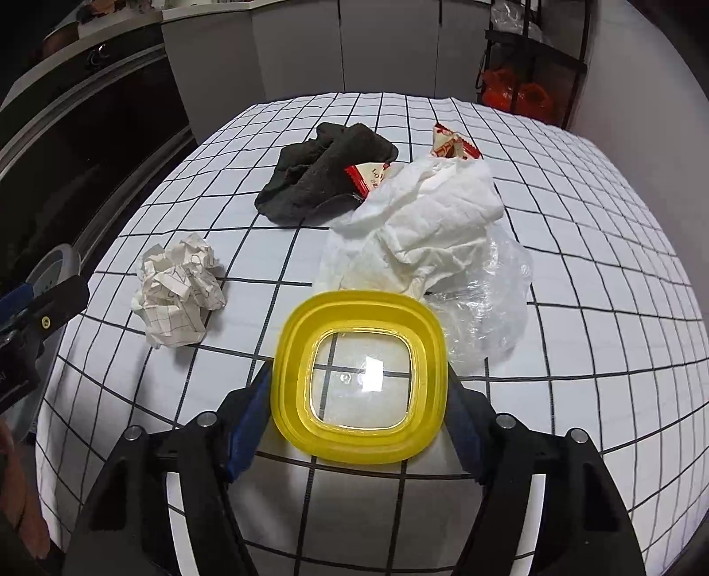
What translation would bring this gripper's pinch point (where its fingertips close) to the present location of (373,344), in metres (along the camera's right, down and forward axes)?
(0.007, -0.016, 0.002)

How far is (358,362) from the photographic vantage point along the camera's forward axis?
127 mm

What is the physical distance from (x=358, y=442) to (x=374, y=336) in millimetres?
52

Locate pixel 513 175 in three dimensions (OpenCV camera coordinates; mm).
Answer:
(157, -126, 217)

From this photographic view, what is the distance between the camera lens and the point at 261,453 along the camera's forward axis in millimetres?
106

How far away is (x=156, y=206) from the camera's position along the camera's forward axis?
0.223m

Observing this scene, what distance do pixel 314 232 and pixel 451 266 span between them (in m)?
0.099

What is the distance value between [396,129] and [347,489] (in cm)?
33.4

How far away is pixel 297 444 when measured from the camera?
98 mm

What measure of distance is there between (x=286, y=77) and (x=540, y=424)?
49.90 inches

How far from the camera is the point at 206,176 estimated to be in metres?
0.242

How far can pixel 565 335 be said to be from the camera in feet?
0.416

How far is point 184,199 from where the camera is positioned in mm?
222

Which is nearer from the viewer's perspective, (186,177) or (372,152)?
(372,152)

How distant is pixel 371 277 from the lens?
12.7cm

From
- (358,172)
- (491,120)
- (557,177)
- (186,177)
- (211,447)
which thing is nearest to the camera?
(211,447)

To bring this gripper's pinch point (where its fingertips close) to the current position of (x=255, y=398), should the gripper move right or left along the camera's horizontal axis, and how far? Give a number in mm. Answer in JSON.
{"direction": "left", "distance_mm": 37}

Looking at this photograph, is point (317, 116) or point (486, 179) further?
point (317, 116)

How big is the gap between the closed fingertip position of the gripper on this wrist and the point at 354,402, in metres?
0.015

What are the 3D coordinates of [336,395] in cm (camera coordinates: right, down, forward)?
(-0.9, 4.3, 11.9)

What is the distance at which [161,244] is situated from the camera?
187mm

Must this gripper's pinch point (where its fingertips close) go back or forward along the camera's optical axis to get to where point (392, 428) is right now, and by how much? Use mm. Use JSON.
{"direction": "back", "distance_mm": 22}

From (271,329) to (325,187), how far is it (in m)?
0.095

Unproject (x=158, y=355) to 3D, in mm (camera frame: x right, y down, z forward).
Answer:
(-121, 33, 133)

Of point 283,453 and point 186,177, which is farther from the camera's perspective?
point 186,177

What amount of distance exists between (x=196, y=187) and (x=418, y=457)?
11.83 inches

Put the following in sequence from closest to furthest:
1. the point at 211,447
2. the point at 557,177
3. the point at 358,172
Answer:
the point at 211,447, the point at 358,172, the point at 557,177
